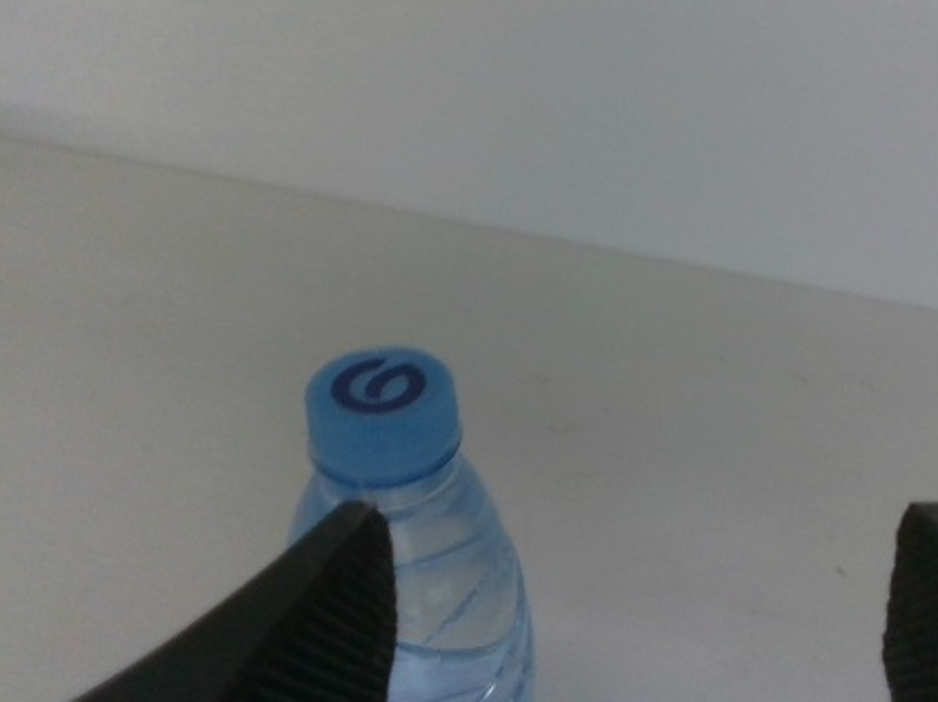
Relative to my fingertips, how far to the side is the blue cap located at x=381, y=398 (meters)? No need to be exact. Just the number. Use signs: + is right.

-0.05

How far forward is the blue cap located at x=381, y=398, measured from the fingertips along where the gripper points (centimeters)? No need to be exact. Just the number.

9

